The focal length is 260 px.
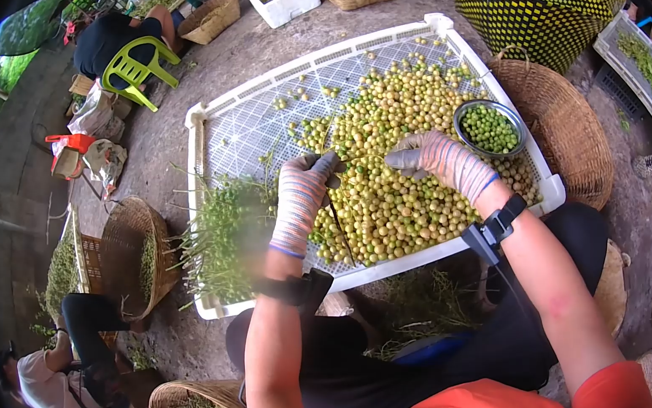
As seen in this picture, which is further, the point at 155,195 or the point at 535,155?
the point at 155,195

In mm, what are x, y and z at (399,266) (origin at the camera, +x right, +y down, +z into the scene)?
(125, 106, 422)

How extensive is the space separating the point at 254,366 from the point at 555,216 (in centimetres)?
45.7

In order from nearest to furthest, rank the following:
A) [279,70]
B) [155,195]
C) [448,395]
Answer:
1. [448,395]
2. [279,70]
3. [155,195]

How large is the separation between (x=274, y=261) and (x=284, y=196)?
8.0 cm

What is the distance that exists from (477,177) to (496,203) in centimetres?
4.1

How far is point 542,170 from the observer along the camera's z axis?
38.1cm

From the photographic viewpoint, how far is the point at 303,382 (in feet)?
1.102

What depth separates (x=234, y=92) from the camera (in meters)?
0.686

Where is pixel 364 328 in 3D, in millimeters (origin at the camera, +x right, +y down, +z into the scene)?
(94, 322, 615)

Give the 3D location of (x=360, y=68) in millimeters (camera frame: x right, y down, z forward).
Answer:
(83, -355, 613)

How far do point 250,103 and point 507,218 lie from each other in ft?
2.263

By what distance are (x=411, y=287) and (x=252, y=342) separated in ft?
1.587

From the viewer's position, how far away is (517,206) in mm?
248

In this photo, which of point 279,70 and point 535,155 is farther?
point 279,70

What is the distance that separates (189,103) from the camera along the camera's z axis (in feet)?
4.336

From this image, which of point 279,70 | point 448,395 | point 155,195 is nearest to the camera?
point 448,395

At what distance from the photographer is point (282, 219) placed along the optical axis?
0.308 meters

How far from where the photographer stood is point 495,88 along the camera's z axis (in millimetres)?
457

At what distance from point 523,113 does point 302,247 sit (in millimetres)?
958

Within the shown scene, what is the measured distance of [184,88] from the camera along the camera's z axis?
4.545ft

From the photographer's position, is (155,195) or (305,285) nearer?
(305,285)

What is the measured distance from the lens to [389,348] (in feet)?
1.934
